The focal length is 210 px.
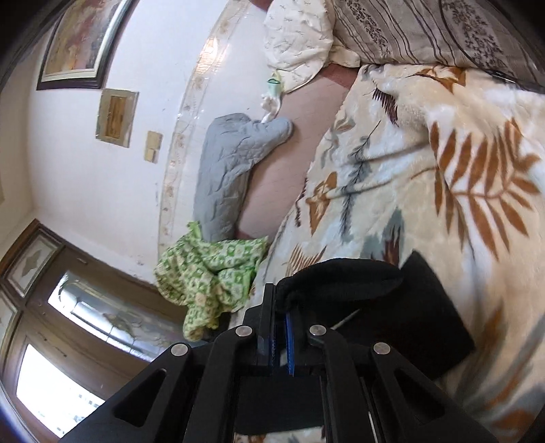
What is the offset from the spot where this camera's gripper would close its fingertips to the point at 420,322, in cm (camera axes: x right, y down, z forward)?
(11.8, 3.6, 0.4)

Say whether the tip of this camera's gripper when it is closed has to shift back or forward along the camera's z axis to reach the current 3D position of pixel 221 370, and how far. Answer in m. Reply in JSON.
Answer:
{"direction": "back", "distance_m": 0.074}

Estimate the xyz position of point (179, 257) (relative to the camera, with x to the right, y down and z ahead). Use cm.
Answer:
(-40.9, 9.3, 79.8)

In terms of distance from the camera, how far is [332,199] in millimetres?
398

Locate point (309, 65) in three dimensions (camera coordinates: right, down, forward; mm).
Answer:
(91, -485, 454)

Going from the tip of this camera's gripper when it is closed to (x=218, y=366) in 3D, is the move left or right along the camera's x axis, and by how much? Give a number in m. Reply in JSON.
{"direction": "left", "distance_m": 0.021}

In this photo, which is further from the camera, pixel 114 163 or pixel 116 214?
pixel 116 214

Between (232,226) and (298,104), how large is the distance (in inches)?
19.93

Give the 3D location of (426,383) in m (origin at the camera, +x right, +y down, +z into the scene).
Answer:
(0.049, 0.048, 0.042)

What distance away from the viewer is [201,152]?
911mm

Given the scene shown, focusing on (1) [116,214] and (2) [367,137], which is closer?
(2) [367,137]

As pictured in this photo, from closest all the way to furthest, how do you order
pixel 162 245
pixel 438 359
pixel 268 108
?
1. pixel 438 359
2. pixel 268 108
3. pixel 162 245

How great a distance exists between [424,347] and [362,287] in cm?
8.1

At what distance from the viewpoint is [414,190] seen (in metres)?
0.19

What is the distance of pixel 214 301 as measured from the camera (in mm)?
791

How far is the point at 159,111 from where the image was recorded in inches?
30.67

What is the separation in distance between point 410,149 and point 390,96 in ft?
0.46

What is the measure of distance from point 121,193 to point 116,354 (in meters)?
1.05

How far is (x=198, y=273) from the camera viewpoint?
2.536 feet

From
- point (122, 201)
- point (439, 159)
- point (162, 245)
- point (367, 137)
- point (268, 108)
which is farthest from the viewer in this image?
point (162, 245)

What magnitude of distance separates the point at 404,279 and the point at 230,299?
74.7 centimetres

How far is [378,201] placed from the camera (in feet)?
0.84

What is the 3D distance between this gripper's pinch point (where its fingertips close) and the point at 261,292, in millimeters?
523

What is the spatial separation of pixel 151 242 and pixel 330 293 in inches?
57.57

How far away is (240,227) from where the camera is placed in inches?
32.15

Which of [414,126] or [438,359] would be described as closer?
[438,359]

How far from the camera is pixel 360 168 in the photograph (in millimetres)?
322
